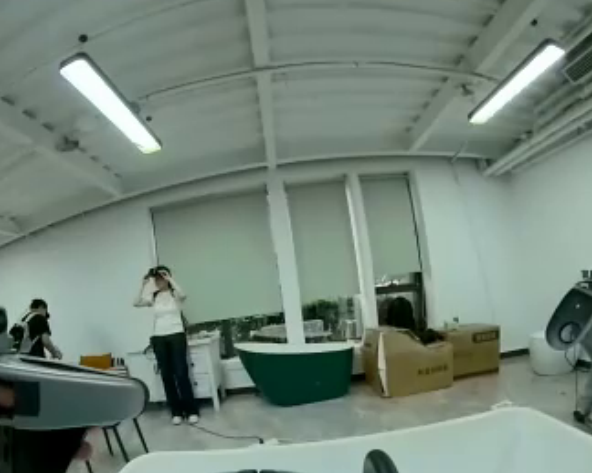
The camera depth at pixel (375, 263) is 339 cm.
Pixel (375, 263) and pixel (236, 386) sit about 225 cm from each other.
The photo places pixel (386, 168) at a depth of 353 cm.
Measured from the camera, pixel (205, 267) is 323 cm away.
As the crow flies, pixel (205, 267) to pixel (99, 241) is 146 cm.
